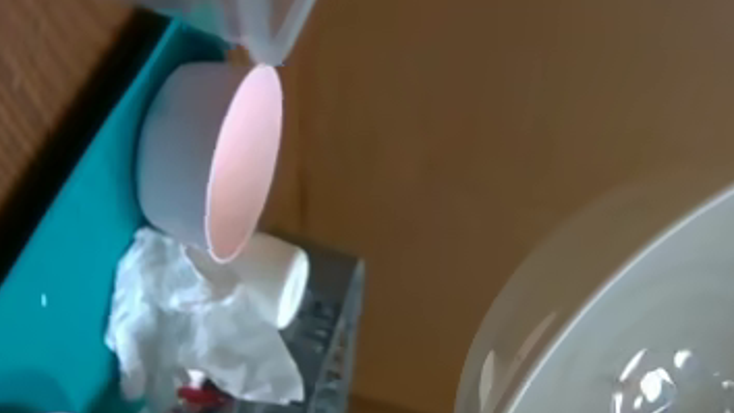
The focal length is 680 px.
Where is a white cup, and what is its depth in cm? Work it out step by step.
Position in the image: (210, 133)
Edge pixels: (187, 243), (226, 64)
Size in the image = sqrt((226 - 187)^2 + (243 - 64)^2) = 183 px
Real size ≈ 9.7 cm
Distance from the camera = focal length * real size / size in the image = 680 * 9.7 / 183 = 36.0 cm
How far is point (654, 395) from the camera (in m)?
0.14
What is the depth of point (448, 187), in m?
0.74
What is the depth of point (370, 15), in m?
0.57
